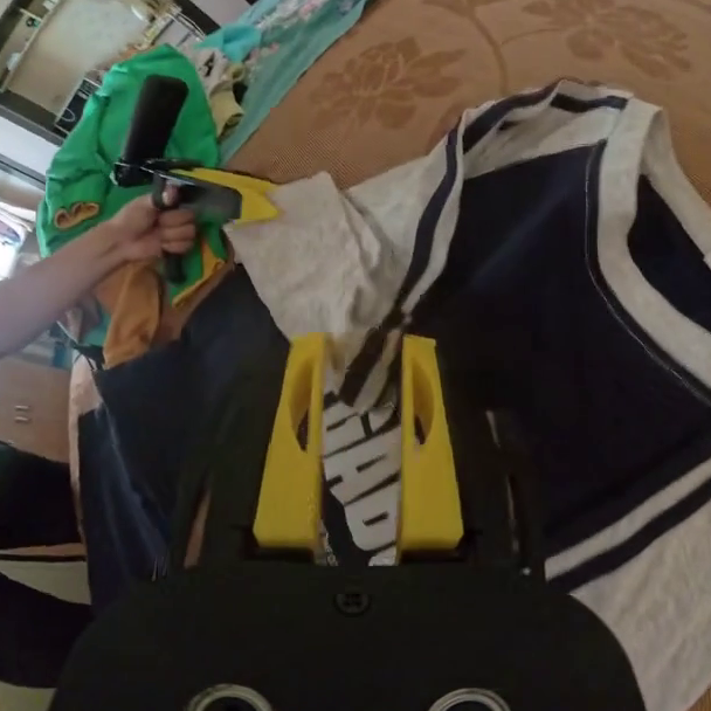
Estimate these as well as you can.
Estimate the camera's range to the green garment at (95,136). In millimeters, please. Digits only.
394
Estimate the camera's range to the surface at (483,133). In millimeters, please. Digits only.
188
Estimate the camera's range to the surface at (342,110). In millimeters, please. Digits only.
330
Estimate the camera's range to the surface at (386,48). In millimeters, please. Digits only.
319
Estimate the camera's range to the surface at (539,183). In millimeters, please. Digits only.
169
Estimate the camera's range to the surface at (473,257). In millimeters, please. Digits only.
186
